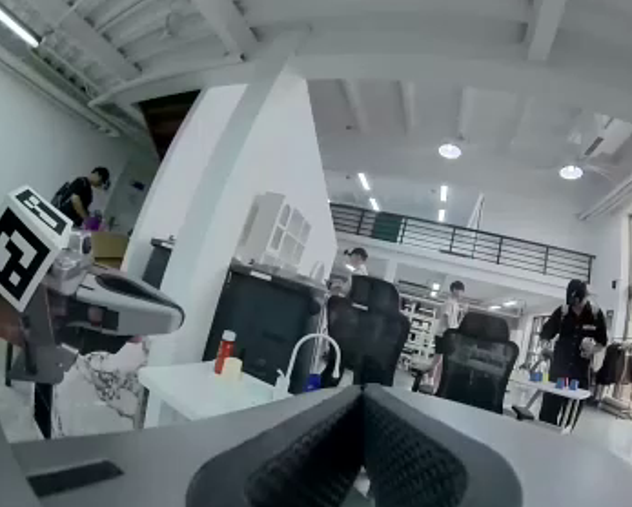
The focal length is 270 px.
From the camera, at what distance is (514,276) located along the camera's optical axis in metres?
5.61

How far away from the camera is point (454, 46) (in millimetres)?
1182

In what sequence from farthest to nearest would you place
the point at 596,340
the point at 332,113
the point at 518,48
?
1. the point at 332,113
2. the point at 596,340
3. the point at 518,48

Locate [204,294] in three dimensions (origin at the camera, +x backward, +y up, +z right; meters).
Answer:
(-1.478, -0.222, -0.610)

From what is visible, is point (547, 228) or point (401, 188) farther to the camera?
point (401, 188)

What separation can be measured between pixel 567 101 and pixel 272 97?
5.695ft

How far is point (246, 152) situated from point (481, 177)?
7.20 meters

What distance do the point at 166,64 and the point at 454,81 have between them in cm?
249.3

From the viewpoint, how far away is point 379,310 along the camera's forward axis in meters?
1.36

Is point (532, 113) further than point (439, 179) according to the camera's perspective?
No

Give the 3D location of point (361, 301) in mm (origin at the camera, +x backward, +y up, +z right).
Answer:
(-1409, -255, 235)

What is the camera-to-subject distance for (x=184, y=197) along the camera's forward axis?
2248mm

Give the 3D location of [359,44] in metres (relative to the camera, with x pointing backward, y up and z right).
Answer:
(-1.418, 1.275, 0.225)

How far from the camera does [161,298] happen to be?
26.7 centimetres

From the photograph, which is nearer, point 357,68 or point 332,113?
point 357,68

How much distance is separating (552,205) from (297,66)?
7588 mm

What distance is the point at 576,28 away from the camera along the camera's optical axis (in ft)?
2.63

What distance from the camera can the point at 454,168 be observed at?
6.87 m

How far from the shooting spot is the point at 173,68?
2.09m

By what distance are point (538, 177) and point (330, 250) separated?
604.2 cm

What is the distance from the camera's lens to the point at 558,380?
4.657 feet

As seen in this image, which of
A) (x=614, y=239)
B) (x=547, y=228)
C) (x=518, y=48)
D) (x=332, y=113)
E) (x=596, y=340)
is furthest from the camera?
(x=332, y=113)

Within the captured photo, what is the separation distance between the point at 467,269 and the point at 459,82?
5847 millimetres
